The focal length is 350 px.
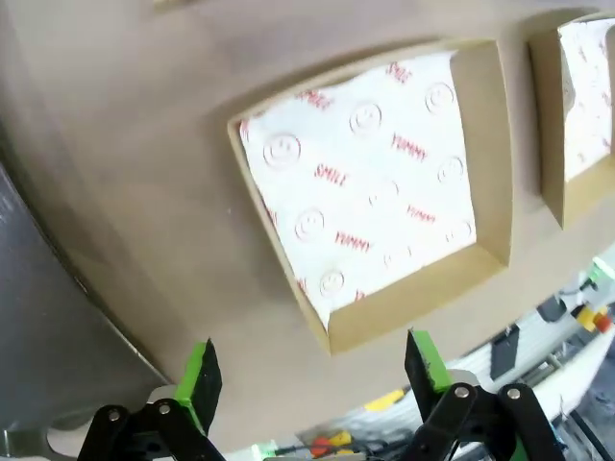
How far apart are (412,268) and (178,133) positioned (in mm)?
160

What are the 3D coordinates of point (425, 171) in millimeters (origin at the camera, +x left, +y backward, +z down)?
(-66, -186, -36)

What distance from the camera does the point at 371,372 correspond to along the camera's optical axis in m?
0.26

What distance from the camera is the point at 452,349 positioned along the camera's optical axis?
278mm

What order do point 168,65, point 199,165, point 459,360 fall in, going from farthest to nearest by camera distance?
point 459,360 > point 199,165 > point 168,65

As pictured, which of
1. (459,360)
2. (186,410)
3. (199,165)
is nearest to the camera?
(186,410)

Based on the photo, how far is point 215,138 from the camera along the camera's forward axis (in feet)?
0.49

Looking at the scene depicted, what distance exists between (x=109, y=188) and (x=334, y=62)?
4.79 inches

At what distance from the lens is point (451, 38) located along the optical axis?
5.97 inches

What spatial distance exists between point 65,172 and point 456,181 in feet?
0.70

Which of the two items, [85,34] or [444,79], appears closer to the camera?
[85,34]

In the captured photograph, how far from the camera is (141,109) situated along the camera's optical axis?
135 millimetres

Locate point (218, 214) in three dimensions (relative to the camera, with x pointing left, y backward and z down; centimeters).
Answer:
(4.4, -16.8, -1.0)

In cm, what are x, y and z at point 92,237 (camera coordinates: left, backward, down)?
(11.0, -15.5, 0.1)

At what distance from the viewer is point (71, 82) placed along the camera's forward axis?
11.9cm

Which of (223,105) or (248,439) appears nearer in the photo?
(223,105)

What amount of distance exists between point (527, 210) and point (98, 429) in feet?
0.92

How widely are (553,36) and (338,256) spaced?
7.06 inches

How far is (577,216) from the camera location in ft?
0.67

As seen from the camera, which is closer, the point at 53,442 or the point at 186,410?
the point at 186,410

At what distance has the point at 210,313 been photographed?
0.20 metres

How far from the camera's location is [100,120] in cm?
13.1

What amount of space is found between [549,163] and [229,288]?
224mm
